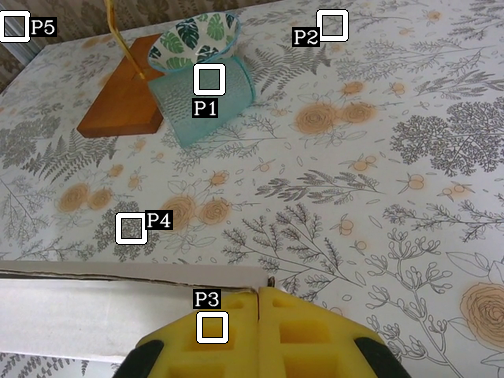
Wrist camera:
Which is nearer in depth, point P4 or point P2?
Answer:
point P4
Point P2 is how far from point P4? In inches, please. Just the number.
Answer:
14.2
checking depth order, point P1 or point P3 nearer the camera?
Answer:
point P3
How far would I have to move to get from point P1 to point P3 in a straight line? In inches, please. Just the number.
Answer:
11.0
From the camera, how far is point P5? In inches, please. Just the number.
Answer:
25.9
